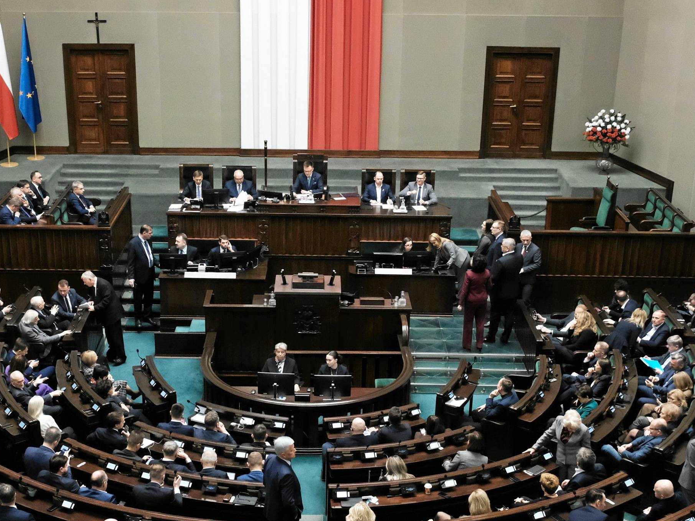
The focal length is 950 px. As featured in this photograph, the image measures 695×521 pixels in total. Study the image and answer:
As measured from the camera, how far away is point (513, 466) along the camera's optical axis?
29.2 feet

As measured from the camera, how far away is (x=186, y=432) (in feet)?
31.9

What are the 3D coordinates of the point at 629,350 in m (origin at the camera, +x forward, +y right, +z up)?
(11.64, 3.38, -1.09)

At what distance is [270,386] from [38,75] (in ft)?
37.1

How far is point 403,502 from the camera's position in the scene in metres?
7.86

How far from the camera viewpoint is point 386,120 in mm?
19871

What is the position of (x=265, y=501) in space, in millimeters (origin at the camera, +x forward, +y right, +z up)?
(7800, -687, -2005)

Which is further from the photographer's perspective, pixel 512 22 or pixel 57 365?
pixel 512 22

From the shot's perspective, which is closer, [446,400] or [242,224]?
[446,400]

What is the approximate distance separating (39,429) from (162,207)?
346 inches

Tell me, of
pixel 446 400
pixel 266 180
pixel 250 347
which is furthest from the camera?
pixel 266 180

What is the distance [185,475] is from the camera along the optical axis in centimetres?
820

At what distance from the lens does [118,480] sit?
825 centimetres

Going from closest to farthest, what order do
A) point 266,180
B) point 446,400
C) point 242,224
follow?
1. point 446,400
2. point 242,224
3. point 266,180

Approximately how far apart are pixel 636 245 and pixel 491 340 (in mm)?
2659

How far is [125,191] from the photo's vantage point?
52.9ft

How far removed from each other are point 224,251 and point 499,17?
892cm

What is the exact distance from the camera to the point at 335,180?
18405 millimetres

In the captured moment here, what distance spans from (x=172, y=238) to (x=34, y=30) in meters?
7.46

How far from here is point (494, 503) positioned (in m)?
8.33

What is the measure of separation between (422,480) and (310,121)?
12.7 meters

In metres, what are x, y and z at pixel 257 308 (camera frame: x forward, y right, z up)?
(12.12, -1.17, -0.62)

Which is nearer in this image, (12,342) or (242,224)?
(12,342)
